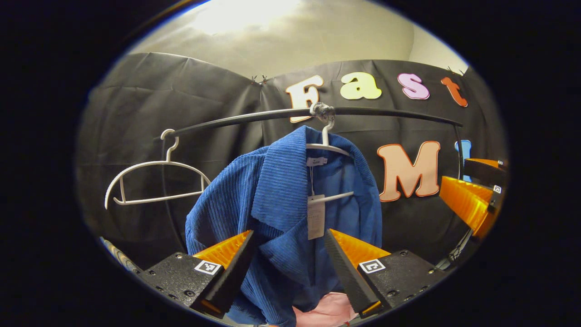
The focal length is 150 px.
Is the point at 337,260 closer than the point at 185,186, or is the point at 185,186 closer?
the point at 337,260

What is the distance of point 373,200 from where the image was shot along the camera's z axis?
246 millimetres

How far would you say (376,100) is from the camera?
2.072ft

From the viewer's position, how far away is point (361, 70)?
2.227ft

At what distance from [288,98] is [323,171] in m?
0.971

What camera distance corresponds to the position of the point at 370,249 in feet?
0.280

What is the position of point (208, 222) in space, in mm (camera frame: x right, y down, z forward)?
(-89, 69, 130)

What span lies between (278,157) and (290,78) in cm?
121.7

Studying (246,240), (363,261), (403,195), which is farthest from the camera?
(403,195)

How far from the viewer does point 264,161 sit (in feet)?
0.529

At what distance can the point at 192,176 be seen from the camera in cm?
59.5

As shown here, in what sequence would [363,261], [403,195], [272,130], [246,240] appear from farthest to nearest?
[272,130] > [403,195] > [246,240] > [363,261]

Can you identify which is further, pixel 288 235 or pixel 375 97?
pixel 375 97

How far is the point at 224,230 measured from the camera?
136 millimetres

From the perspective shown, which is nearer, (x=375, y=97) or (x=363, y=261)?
(x=363, y=261)

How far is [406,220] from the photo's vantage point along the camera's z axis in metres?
0.505

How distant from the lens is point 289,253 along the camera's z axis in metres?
0.135

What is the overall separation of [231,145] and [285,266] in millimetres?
871

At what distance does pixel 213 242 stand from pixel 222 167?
0.723 metres

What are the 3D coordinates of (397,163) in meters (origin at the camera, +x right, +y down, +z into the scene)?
(0.492, -0.016, 0.531)

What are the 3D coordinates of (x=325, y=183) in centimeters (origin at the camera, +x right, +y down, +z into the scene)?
(6.4, 3.5, 25.5)

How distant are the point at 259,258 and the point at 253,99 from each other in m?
1.313

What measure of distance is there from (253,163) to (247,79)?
4.375 feet
